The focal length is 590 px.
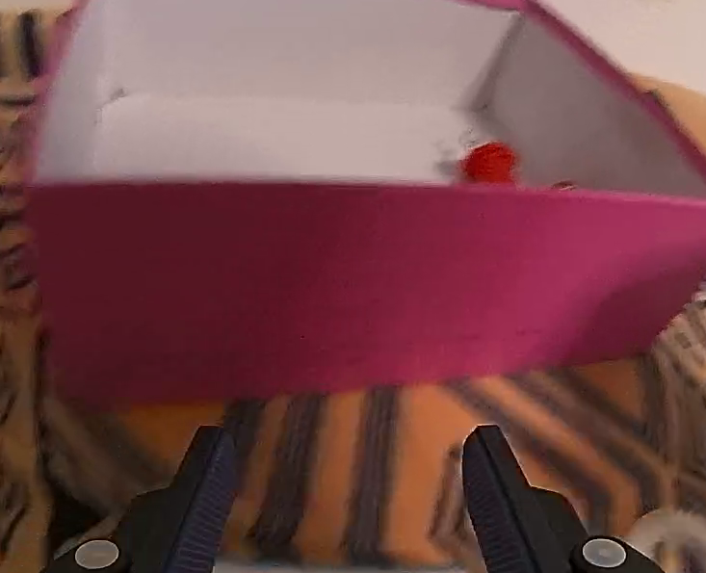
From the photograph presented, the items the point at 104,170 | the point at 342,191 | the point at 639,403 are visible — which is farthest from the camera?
the point at 104,170

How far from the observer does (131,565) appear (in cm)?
7.3

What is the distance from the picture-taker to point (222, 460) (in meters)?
0.107

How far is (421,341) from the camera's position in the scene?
9.00 inches

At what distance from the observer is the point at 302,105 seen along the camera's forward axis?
39.6 cm

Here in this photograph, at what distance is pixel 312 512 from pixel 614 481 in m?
0.134

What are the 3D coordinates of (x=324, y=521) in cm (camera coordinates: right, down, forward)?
(-1.0, 8.3, 19.8)

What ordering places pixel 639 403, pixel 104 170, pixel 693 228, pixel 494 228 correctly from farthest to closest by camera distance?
pixel 104 170 → pixel 639 403 → pixel 693 228 → pixel 494 228

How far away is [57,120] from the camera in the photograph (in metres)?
0.191

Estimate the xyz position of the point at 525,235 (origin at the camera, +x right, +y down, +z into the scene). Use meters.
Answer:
(0.059, -0.017, 0.197)

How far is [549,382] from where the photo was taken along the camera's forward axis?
0.271 m

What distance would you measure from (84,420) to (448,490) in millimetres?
142

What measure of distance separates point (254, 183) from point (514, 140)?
305mm

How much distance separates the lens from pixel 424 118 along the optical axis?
41.8 cm

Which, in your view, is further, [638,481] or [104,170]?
[104,170]

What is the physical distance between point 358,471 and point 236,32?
278 mm

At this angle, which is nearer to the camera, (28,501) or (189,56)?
(28,501)

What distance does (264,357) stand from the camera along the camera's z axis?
212mm

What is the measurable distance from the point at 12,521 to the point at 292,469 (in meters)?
0.104

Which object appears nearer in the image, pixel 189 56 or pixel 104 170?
pixel 104 170

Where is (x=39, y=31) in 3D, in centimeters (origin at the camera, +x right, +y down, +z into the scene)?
(-20.8, -16.9, 32.8)

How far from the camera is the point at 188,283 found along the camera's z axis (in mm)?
175

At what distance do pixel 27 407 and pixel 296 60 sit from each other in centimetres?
27.9
